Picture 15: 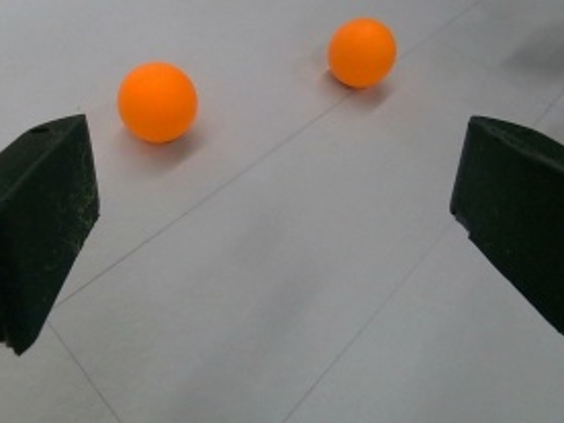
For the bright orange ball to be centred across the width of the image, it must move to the right.
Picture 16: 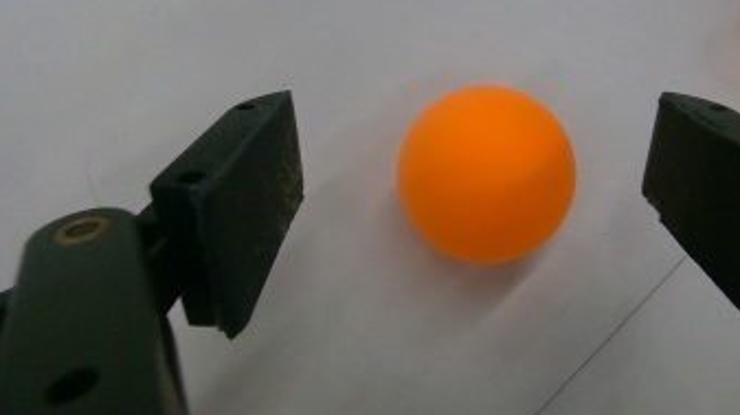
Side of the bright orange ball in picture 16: right.
